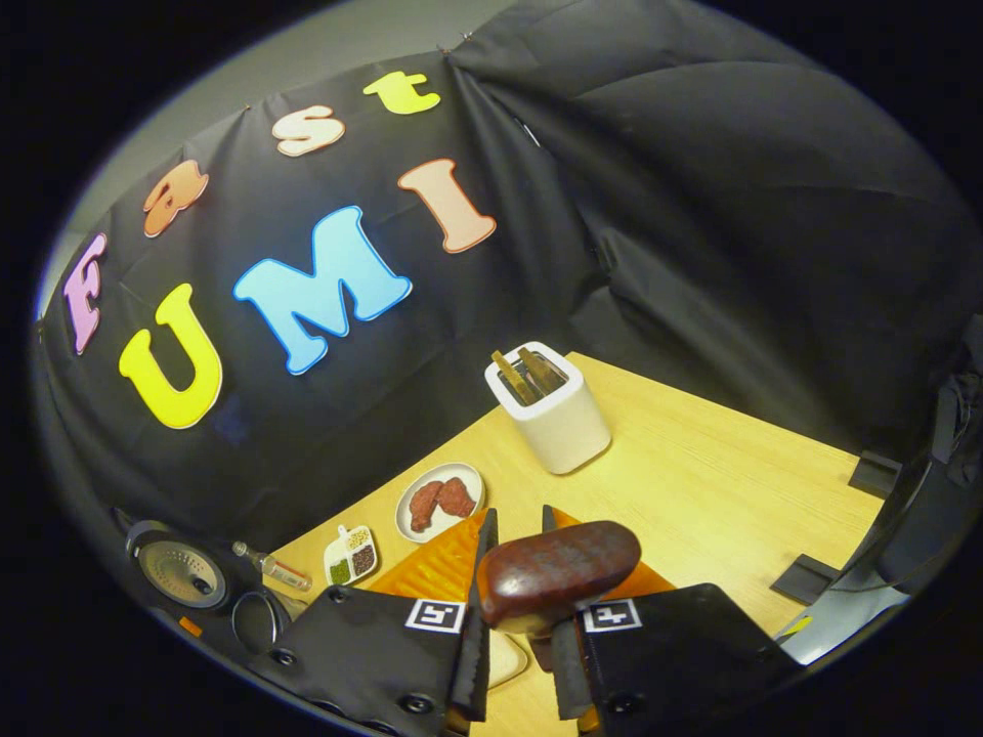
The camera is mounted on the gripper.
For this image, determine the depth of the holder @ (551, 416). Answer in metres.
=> The holder @ (551, 416) appears at a camera distance of 0.460 m.
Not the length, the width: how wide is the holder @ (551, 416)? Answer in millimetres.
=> The estimated width of the holder @ (551, 416) is 123 mm.
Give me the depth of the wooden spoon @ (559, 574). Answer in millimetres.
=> The range from the camera to the wooden spoon @ (559, 574) is 64 mm.
